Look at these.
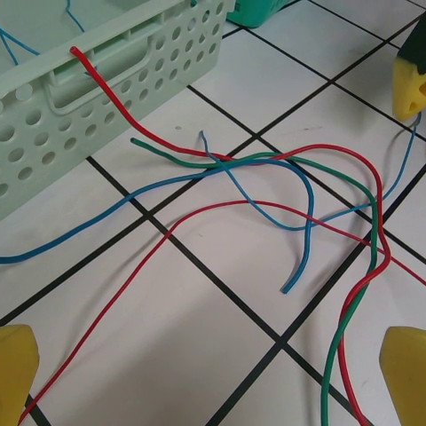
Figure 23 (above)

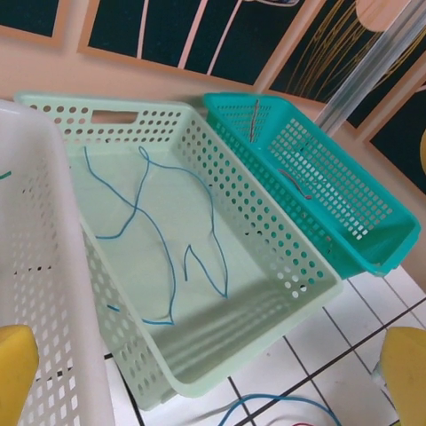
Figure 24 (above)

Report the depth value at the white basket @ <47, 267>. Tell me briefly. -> 24.7 centimeters, roughly.
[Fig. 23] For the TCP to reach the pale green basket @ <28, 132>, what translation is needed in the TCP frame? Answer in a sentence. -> The pale green basket @ <28, 132> is 8.6 centimeters left, 3.3 centimeters up and 9.9 centimeters forward.
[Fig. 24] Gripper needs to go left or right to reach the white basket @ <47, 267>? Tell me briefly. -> My answer: left.
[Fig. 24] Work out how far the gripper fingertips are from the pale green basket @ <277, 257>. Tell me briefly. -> approx 37.1 centimeters
